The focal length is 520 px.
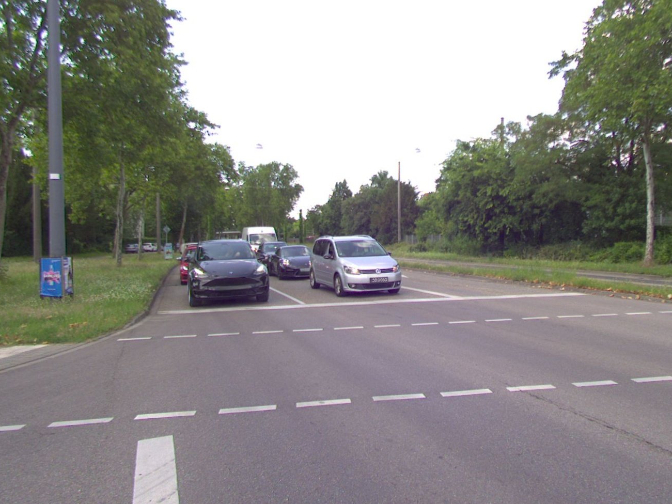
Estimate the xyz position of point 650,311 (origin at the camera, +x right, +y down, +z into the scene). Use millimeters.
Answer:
(6096, 1121, 9546)

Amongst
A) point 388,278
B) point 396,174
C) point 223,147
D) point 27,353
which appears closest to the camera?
point 27,353

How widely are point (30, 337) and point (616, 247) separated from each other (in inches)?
1063

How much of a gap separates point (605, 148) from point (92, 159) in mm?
25316

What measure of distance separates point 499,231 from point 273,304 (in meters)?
25.9

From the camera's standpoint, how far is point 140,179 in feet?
123

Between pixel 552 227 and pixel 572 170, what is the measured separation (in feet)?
16.7

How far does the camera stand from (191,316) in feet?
37.6

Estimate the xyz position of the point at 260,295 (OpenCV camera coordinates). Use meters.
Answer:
(-1.82, 1.03, 12.86)

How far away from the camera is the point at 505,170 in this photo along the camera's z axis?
35.4 m

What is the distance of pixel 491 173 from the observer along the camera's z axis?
114 feet

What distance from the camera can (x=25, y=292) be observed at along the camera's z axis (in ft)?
52.2

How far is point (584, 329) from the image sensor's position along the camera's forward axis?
799 cm

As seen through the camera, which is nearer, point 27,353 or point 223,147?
point 27,353

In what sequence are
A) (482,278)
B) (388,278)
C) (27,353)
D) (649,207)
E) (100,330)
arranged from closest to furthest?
(27,353), (100,330), (388,278), (482,278), (649,207)

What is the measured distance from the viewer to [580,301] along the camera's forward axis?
11276 millimetres

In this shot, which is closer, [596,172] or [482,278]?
[482,278]

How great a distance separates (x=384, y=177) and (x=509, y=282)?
205 ft

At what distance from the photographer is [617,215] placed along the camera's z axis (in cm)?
2745

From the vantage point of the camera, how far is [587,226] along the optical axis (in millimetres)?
29010

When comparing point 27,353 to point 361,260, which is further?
point 361,260

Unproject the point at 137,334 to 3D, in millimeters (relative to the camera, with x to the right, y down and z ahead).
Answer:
(-3425, 1389, 9327)

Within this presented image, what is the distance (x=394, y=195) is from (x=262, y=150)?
113 ft
